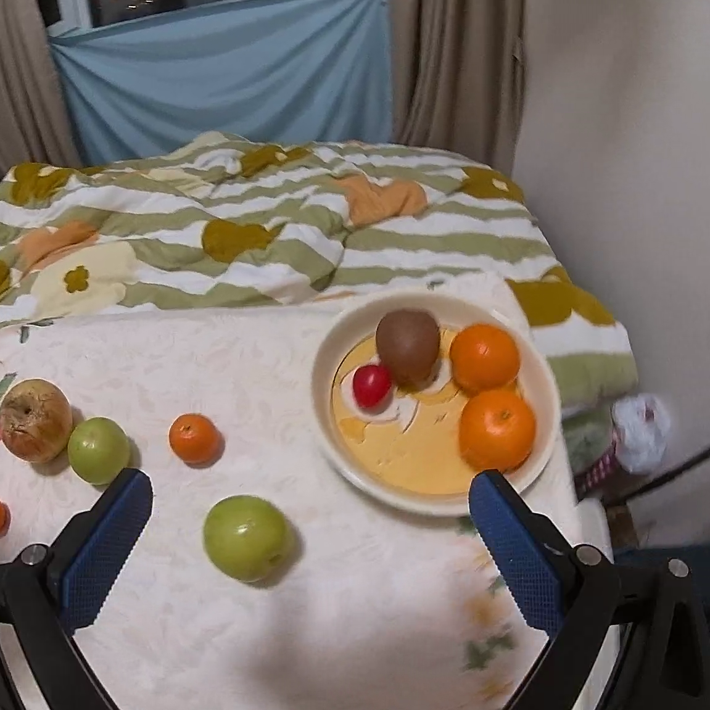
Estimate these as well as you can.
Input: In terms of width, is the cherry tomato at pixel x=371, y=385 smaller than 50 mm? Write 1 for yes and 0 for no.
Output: 1
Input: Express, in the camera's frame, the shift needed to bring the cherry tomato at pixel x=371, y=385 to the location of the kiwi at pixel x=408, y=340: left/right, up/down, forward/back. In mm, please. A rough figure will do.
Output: 30 mm to the right, 33 mm up, 6 mm forward
